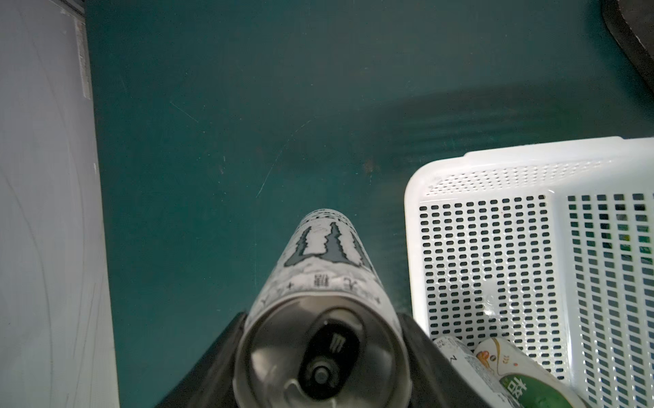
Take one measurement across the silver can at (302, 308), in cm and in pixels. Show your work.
Physical size ≈ 4.8 cm
Edges: (251, 308), (393, 308)
Size in the image = 393 - 251 = 142 px
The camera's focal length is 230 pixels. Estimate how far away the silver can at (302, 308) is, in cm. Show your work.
Depth = focal length × physical size / size in the image = 230 × 4.8 / 142 = 7.8 cm
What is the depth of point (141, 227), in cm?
34.9
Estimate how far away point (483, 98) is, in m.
0.314
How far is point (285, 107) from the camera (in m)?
0.334
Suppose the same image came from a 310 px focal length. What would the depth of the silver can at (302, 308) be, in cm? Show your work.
Depth = focal length × physical size / size in the image = 310 × 4.8 / 142 = 10.5 cm
